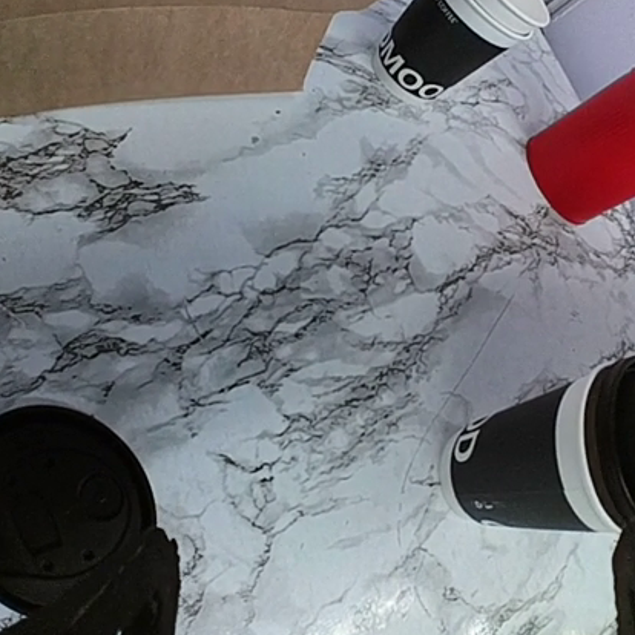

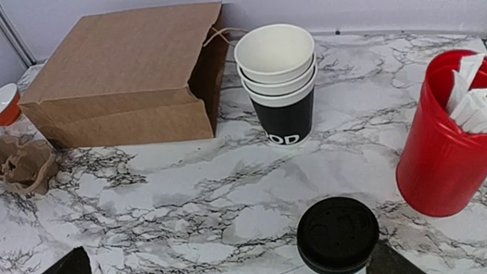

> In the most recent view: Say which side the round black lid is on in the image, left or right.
right
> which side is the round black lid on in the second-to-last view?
left
